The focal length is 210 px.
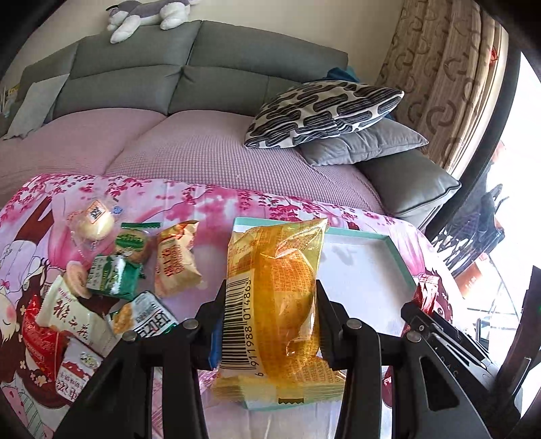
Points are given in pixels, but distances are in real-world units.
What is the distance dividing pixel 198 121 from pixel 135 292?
604 mm

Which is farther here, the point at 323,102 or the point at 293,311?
the point at 323,102

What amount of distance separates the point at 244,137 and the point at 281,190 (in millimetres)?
217

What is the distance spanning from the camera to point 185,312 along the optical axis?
0.647 feet

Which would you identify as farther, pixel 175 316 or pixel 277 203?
pixel 277 203

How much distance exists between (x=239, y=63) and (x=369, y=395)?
41.23 inches

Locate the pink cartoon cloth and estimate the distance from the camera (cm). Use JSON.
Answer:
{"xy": [189, 199], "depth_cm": 31.8}

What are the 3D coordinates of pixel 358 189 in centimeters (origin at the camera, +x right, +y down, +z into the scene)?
(24.1, -11.8, 51.8)

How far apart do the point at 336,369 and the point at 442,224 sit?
3.790ft

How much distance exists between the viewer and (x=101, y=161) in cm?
37.4

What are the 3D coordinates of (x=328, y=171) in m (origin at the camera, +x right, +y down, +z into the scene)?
(0.153, -0.160, 0.513)

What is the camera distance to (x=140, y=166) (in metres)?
0.370

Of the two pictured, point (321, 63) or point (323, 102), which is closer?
point (323, 102)

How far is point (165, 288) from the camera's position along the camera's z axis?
19.3cm

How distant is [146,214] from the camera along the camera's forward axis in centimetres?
27.1

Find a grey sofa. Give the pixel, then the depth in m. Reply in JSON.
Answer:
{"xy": [189, 81], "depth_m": 0.669}

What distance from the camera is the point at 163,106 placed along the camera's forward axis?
2.308ft

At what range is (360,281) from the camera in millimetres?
292

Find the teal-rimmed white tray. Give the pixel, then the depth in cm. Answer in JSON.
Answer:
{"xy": [369, 270], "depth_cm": 31.3}

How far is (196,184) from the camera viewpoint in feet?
1.178

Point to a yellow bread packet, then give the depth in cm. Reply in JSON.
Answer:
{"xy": [274, 304], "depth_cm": 8.8}
